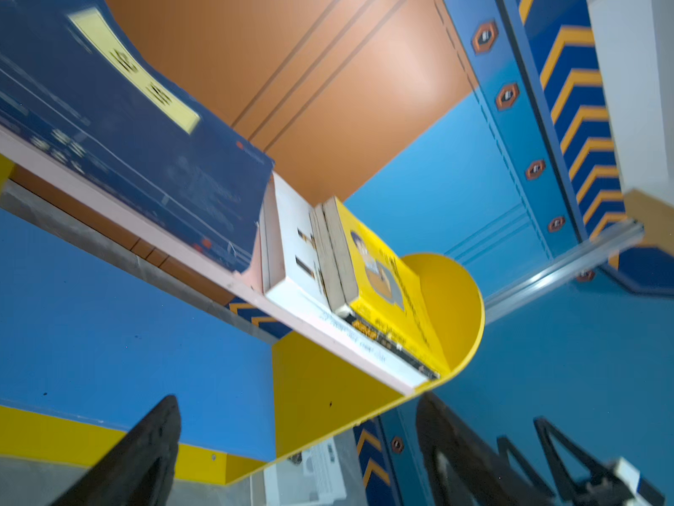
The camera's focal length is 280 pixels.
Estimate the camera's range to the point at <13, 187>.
45.7 cm
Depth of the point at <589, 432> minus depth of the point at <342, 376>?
24.0 cm
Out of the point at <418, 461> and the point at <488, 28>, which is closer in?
the point at <488, 28>
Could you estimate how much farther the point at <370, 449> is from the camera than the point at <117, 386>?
63.1 cm
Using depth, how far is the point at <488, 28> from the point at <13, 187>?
89.7 cm
